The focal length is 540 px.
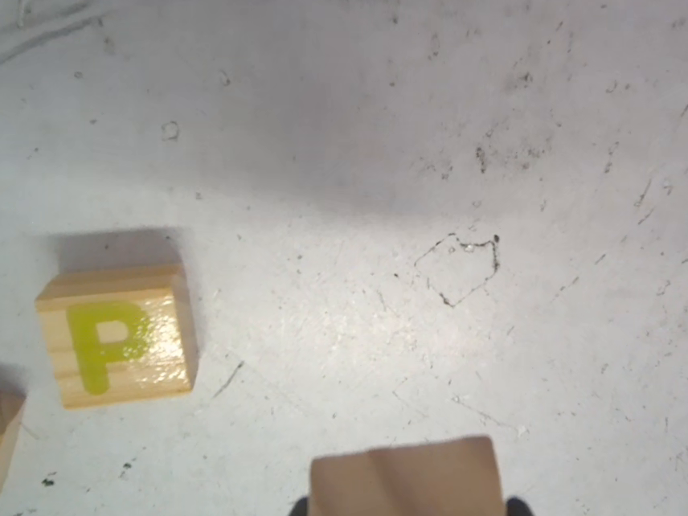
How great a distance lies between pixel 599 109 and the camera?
142 mm

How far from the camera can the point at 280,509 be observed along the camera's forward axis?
184 mm

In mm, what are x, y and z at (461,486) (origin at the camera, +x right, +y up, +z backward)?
(20, -34, -88)

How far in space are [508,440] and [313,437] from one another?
66mm

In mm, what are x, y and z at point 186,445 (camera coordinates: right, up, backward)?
(-45, -51, -172)

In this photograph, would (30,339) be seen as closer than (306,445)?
Yes

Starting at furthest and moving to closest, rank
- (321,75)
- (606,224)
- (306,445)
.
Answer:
(306,445) → (606,224) → (321,75)

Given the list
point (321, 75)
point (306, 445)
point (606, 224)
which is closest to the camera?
point (321, 75)

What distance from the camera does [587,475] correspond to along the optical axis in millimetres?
193

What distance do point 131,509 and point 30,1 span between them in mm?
135

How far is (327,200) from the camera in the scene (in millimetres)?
146

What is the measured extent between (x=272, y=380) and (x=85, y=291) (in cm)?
5.5

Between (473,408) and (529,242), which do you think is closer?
(529,242)

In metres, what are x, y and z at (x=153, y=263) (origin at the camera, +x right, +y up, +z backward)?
(-0.048, -0.001, -0.149)

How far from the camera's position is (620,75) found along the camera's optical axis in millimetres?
138

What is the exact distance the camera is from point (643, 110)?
142 mm

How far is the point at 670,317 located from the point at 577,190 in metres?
0.06

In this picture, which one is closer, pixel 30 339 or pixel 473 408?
pixel 30 339

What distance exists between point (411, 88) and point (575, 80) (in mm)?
46

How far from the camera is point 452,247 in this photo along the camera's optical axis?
0.15m

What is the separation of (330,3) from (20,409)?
128 millimetres

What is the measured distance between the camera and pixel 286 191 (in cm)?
14.4

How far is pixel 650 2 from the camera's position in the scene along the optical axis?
0.13 meters
